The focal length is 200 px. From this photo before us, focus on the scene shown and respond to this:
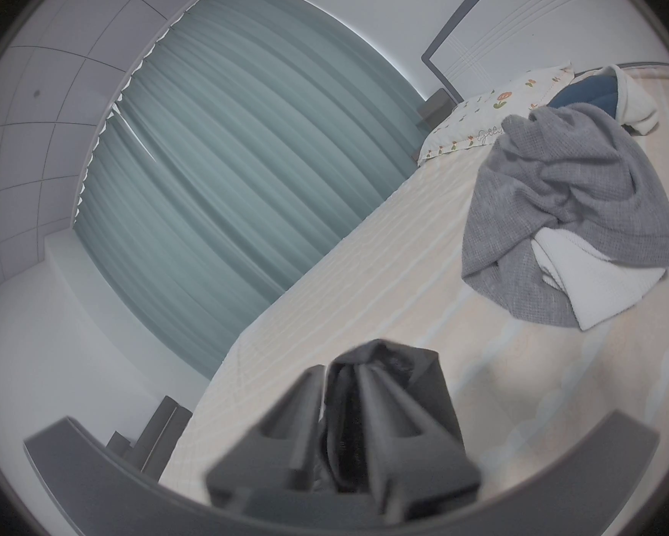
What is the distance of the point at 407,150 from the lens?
3.903 ft

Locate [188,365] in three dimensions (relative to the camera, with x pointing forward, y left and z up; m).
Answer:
(1.838, 1.699, -1.138)

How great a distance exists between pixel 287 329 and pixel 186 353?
2.026 m

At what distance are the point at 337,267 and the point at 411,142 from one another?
1.121 metres

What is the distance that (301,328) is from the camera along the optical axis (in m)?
0.548

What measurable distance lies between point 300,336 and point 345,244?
510 mm

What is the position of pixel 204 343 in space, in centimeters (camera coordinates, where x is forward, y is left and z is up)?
(170.8, 131.0, -76.8)

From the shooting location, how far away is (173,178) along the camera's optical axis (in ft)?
3.844

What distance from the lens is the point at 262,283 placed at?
1.463 m

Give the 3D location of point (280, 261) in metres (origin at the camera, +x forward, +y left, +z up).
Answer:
(1.410, 0.394, 0.047)

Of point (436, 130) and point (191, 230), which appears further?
point (191, 230)

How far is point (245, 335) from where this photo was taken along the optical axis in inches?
43.53

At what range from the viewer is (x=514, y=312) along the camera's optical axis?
14.4cm

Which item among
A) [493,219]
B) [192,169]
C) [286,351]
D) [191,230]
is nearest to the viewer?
[493,219]

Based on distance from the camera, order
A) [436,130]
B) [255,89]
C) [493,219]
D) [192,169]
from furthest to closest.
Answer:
[192,169] → [255,89] → [436,130] → [493,219]

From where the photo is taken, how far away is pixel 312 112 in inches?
41.53

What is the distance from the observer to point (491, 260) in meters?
0.172

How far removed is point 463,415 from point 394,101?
62.94 inches

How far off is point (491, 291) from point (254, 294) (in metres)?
1.559

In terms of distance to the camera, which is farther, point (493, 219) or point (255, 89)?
point (255, 89)

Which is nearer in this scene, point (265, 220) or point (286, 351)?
point (286, 351)

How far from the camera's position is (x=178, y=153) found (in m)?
1.107

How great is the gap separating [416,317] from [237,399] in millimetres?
554
